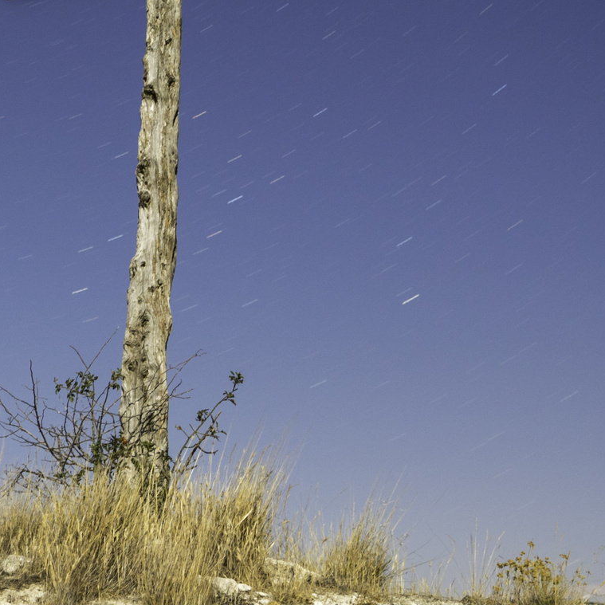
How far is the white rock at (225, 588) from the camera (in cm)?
643.8
